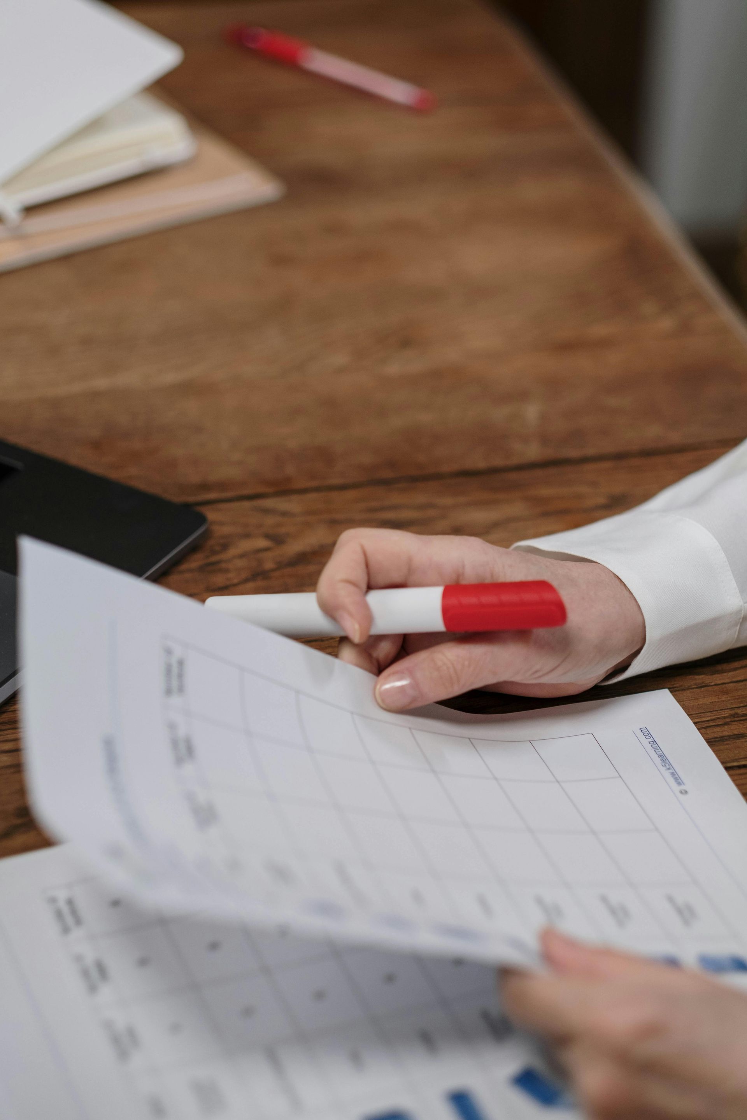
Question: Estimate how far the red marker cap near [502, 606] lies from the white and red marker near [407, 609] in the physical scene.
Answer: 3.5cm

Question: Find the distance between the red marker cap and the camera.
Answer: 56.7cm

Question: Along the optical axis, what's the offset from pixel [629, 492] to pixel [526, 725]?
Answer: -12.7cm

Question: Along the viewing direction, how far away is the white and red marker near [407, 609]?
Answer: 57.4cm

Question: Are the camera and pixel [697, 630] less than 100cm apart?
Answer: Yes

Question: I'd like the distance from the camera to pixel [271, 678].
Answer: 55.7cm

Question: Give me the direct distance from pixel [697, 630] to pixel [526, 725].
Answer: 8.5cm

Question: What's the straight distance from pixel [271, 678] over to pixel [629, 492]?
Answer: 23.9cm

